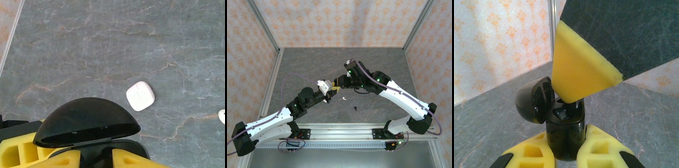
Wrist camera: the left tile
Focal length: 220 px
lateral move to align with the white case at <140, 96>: right 2.9 in
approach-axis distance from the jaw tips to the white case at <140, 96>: 10.1 in
